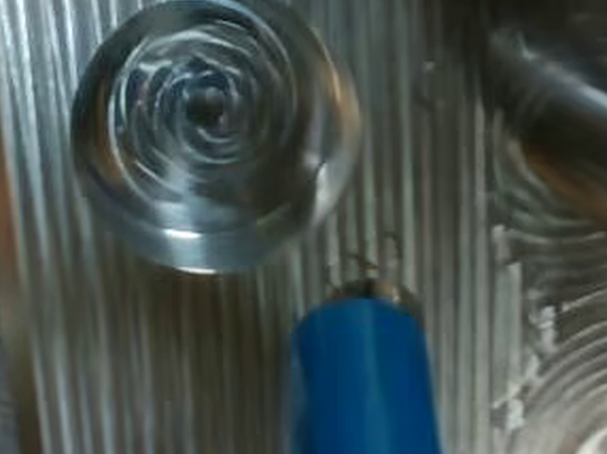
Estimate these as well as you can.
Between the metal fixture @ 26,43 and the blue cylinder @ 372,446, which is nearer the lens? blue cylinder
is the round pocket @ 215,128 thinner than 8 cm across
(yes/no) Yes.
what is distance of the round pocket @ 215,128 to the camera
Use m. 0.19
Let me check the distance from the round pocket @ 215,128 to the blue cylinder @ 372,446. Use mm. 80
